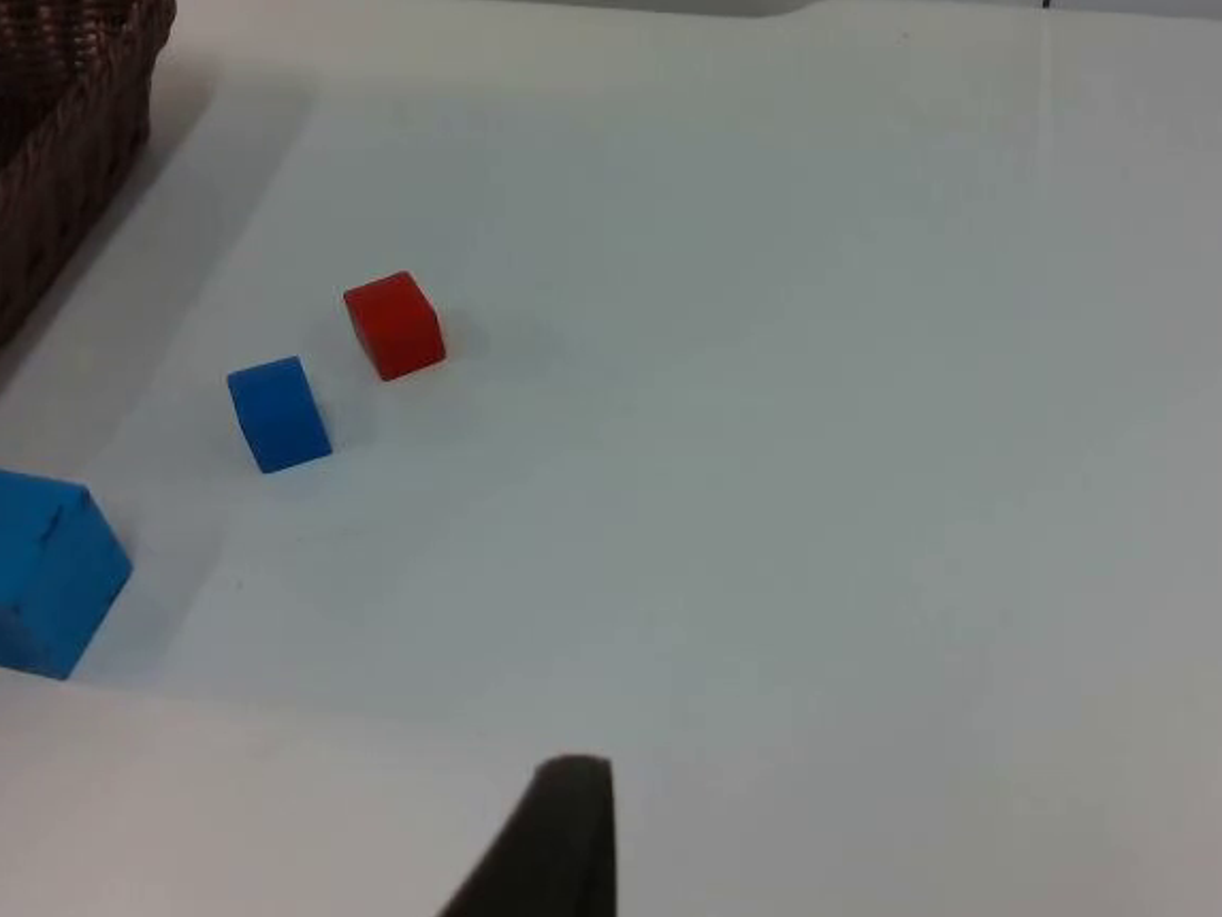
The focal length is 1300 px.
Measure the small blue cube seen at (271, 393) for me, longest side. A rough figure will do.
4 centimetres

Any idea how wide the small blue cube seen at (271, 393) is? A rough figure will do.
3 centimetres

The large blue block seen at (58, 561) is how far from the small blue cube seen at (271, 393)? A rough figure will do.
10 centimetres

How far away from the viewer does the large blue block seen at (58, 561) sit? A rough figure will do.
44 centimetres

